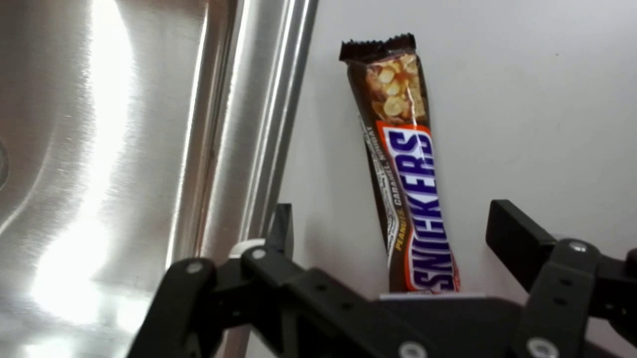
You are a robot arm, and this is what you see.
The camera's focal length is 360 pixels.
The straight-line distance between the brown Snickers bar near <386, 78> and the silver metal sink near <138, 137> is 8 inches.
